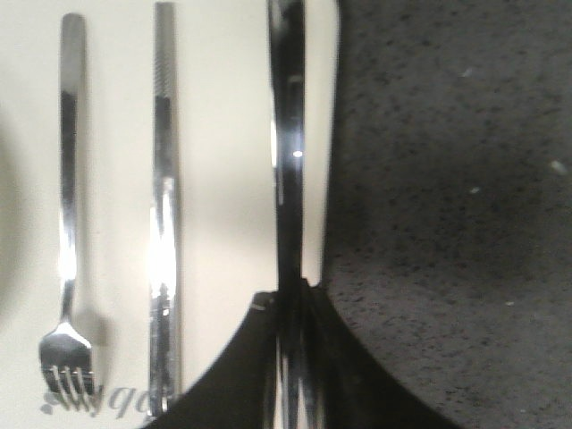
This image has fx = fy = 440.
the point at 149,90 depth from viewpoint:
198 mm
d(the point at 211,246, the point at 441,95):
124 mm
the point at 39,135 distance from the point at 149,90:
55 mm
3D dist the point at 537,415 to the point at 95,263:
221 mm
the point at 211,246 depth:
206 mm
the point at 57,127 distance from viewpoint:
201 mm
